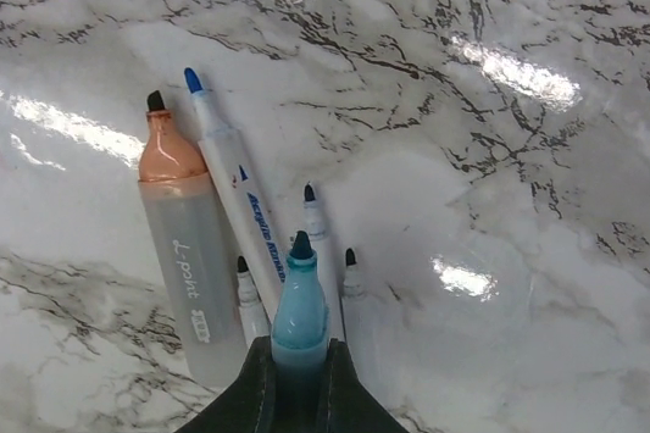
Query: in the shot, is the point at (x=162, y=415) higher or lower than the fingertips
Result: The point at (x=162, y=415) is lower in the shot.
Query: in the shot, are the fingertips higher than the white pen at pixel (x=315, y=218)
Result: No.
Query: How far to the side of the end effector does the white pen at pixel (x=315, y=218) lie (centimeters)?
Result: Something like 0.3 cm right.
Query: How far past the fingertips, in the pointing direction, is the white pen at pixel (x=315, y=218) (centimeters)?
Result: 3.8 cm.
